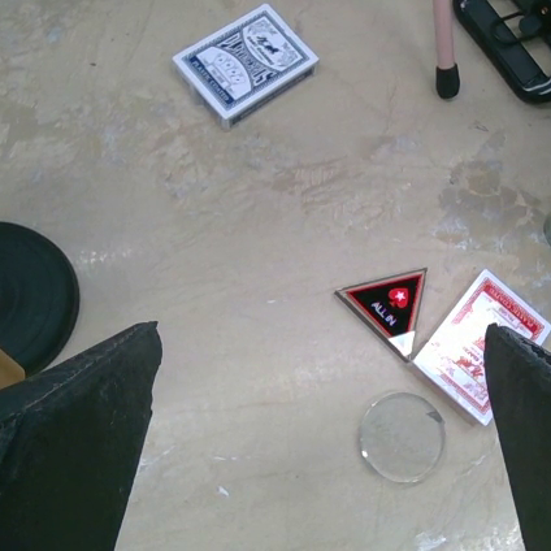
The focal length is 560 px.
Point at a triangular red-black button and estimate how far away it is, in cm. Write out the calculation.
Location: (382, 300)
Edges: (380, 280), (398, 353)
Apparent size = √((398 - 380)² + (353 - 280)²) = 75 px
Real size ≈ 5.3 cm
Depth = focal length × real size / apparent size = 560 × 5.3 / 75 = 39.6 cm
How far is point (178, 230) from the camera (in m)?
0.391
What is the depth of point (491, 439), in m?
0.387
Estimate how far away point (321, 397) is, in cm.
37.5
